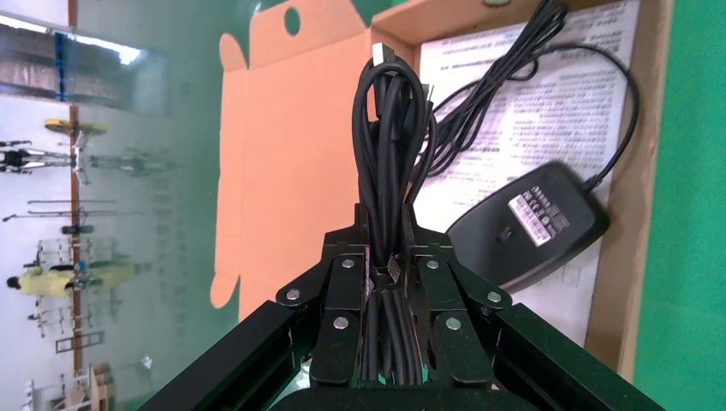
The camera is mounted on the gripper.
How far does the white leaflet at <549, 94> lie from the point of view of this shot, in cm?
about 22.1 cm

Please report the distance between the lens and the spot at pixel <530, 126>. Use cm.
about 23.0 cm

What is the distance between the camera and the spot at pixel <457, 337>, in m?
about 0.090 m

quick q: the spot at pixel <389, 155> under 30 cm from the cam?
yep

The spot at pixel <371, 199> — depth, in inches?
about 5.9 in

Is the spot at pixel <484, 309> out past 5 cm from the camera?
yep

